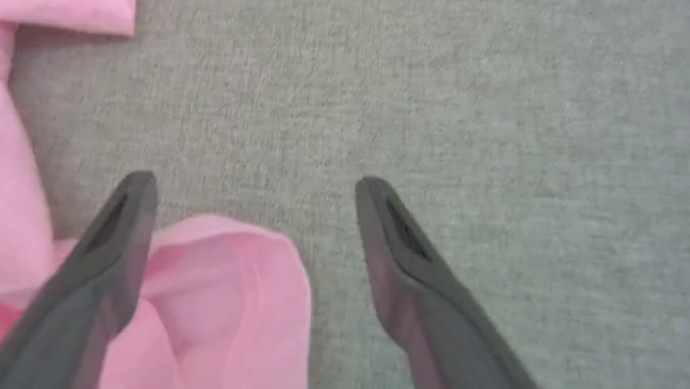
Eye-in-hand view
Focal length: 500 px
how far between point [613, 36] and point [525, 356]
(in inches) 3.6 inches
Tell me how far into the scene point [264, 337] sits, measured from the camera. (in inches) 4.9 inches
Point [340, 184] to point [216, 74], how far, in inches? 2.1 inches
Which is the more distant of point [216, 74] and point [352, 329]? point [216, 74]
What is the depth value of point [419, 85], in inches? 5.9 inches
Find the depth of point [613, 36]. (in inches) 6.1 inches
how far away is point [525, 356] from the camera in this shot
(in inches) 5.1 inches
